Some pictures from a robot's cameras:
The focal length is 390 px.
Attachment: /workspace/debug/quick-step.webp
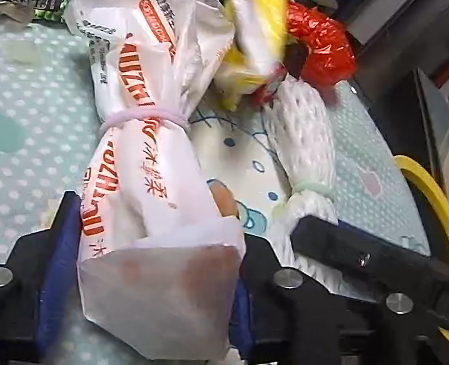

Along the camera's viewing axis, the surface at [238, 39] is 17.7 cm out.
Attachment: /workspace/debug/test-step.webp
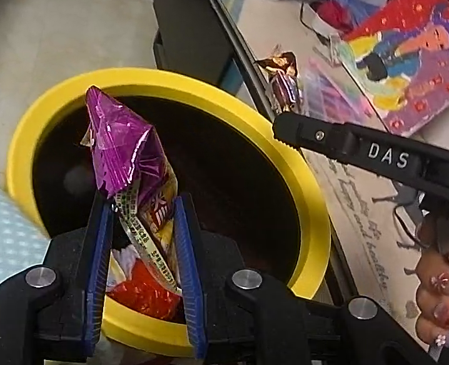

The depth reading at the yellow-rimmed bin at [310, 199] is 34.8 cm.
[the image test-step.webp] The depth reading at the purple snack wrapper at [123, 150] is 11.0 cm.
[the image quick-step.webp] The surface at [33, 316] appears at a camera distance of 6.9 cm.
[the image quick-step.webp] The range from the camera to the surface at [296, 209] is 18.5 cm.
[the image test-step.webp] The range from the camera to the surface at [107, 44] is 122.3 cm.
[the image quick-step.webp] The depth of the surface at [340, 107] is 31.2 cm.
